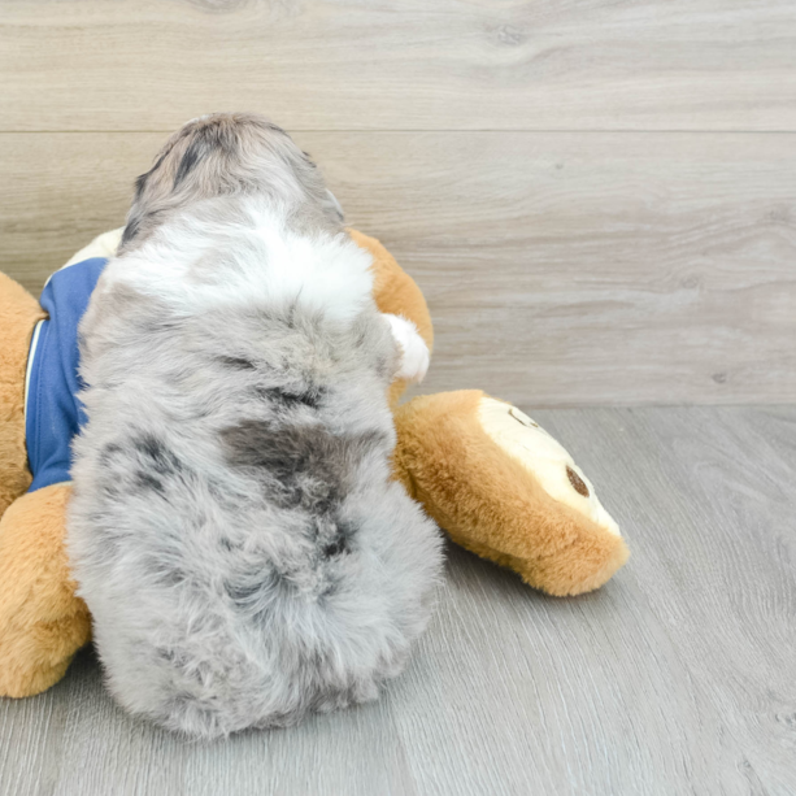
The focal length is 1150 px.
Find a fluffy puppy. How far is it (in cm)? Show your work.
Pixel: (244, 448)
Edges: (229, 116), (260, 723)
Size in pixels = sqrt((260 - 229)^2 + (723 - 116)^2) = 608 px
Physical size ≈ 23.6 cm
Distance from the camera = focal length * physical size / size in pixels = 1150 * 23.6 / 608 = 44.6 cm
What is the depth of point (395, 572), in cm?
45.2
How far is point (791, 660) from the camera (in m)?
0.50
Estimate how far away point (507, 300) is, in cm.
67.2
